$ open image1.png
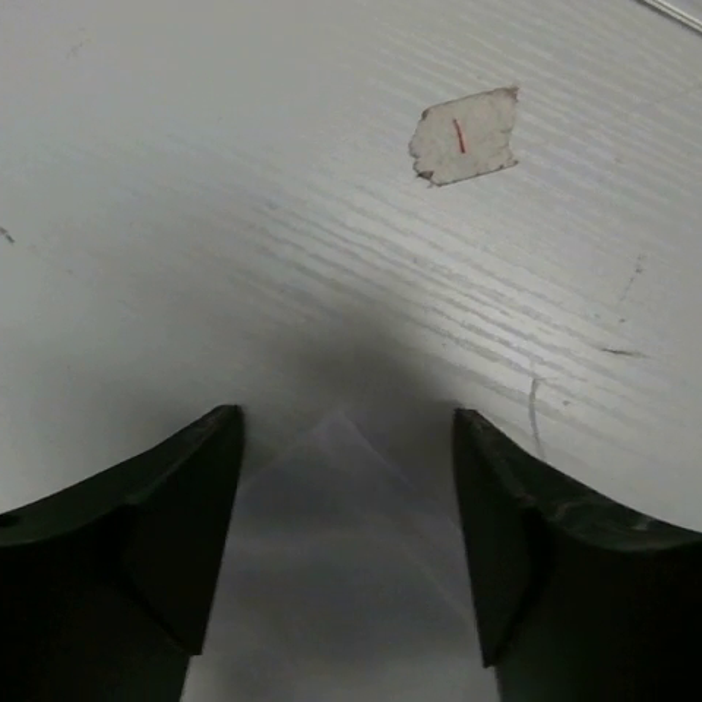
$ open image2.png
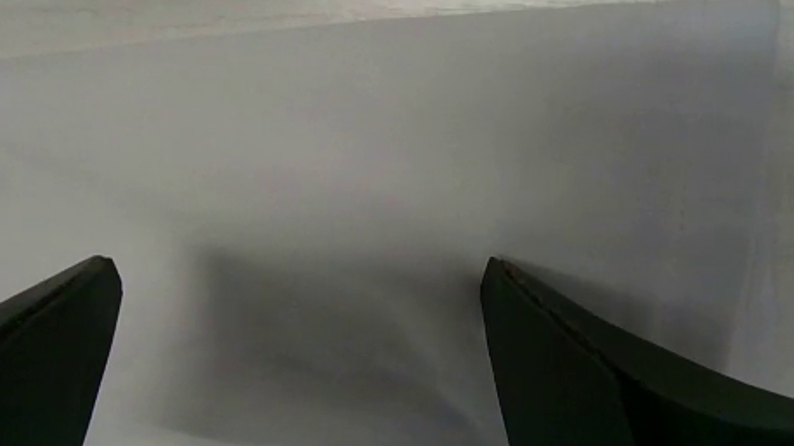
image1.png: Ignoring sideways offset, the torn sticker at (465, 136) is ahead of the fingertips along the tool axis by 55 mm.
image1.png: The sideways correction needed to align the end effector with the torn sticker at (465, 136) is 31 mm right.
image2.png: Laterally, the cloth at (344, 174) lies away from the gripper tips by 10 mm right.
